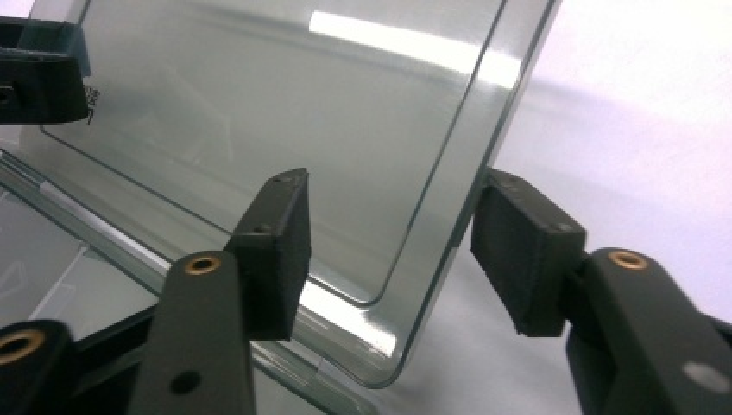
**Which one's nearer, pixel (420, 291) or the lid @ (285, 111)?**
pixel (420, 291)

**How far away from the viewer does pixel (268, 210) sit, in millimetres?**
81

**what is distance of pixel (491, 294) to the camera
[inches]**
4.8

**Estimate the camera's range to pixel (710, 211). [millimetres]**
115

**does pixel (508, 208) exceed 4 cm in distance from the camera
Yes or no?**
Yes.

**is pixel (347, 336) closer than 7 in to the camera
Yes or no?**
Yes.

